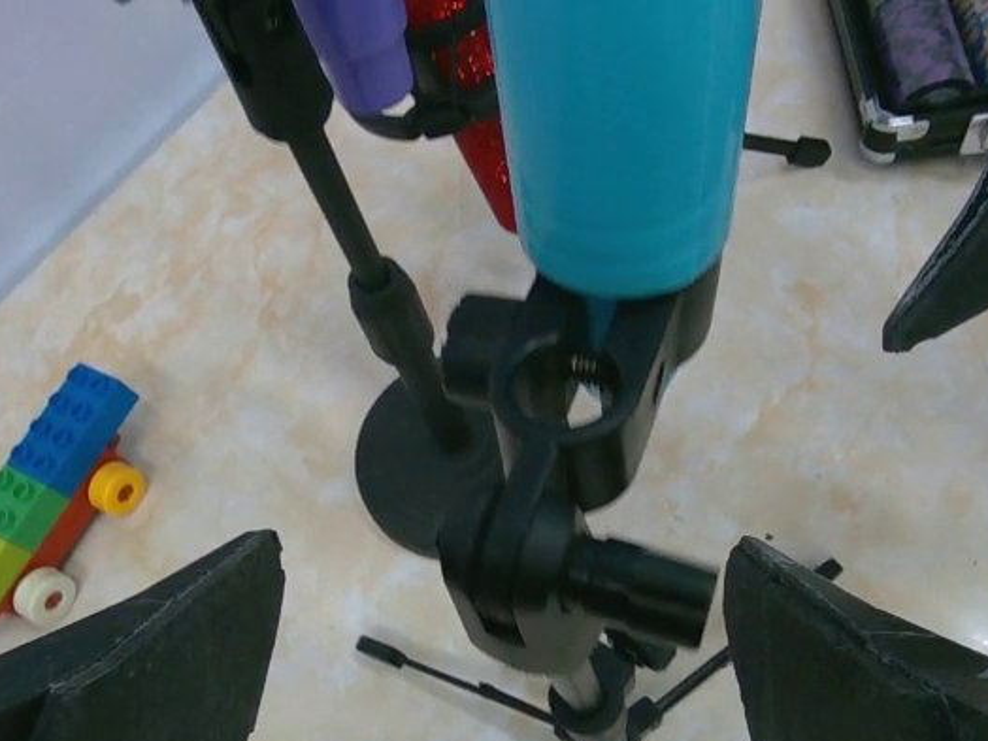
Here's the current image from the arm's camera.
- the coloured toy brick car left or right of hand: left
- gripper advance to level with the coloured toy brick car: 17 centimetres
